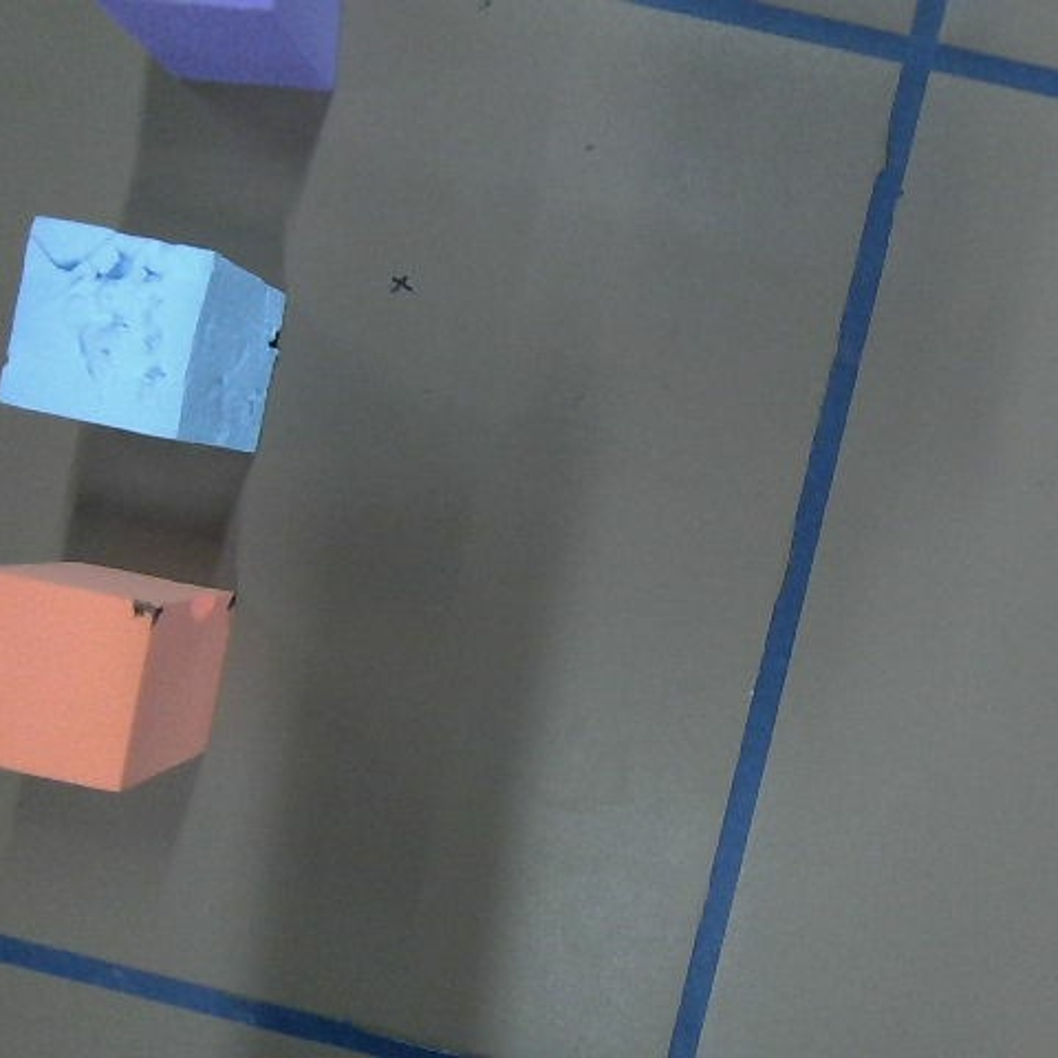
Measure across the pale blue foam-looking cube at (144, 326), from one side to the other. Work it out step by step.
Physical size ≈ 6.0 cm
Edges: (124, 431), (162, 241)
Size in the image = √((162 − 124)² + (431 − 241)²) = 194 px
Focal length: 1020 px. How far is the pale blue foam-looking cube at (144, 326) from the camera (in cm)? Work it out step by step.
Depth = focal length × physical size / size in the image = 1020 × 6.0 / 194 = 31.5 cm
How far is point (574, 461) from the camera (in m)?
0.372
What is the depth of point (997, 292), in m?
0.371
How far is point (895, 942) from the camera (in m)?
0.371
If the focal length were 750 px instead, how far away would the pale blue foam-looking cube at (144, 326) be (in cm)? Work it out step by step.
Depth = focal length × physical size / size in the image = 750 × 6.0 / 194 = 23.2 cm
